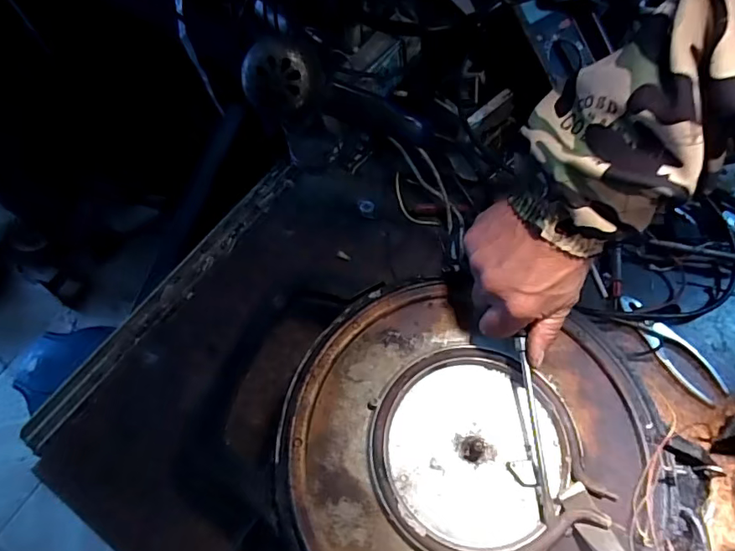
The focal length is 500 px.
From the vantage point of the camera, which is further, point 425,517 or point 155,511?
point 155,511

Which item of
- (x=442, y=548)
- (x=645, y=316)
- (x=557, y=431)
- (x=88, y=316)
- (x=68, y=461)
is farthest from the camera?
(x=88, y=316)

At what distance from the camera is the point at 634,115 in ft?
1.011

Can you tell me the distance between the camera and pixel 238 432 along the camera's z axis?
18.91 inches

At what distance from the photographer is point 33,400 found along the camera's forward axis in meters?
1.278

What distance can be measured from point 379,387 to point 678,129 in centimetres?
28.4

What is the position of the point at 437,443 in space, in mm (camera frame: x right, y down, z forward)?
(57, 138, 414)

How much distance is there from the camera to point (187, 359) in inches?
20.17

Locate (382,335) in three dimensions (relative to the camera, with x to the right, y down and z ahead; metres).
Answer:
(0.013, 0.054, 0.450)

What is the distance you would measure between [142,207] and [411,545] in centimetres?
149.0

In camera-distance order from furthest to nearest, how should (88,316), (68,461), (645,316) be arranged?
(88,316) → (645,316) → (68,461)

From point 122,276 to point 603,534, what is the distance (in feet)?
4.783

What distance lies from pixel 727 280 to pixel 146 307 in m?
0.639

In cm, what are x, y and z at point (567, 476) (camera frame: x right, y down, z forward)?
(15.6, 15.7, 39.3)

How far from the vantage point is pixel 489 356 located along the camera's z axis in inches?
17.04

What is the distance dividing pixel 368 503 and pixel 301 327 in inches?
7.57

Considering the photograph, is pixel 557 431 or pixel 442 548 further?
pixel 557 431

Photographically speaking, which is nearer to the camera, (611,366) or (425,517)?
(425,517)

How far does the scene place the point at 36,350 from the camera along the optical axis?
1336 mm

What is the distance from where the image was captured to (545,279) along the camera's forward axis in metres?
0.370

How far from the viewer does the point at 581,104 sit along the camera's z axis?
346 mm

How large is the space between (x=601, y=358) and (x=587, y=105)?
0.221 meters

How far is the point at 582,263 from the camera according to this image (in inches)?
14.80
